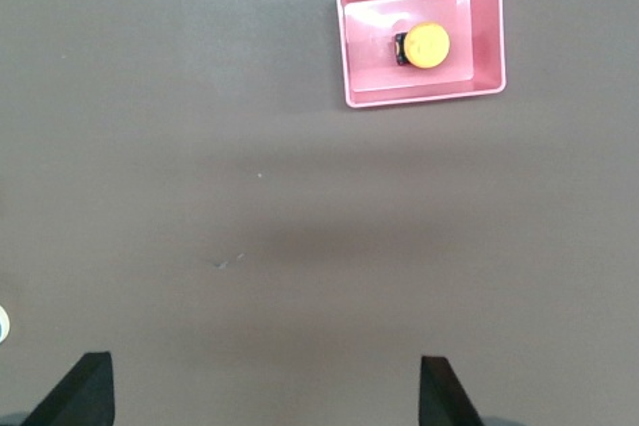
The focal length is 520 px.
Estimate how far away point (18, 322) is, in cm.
60.7
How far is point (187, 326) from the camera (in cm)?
60.2
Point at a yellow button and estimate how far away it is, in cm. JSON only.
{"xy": [427, 41], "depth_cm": 45.0}
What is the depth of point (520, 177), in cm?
55.9
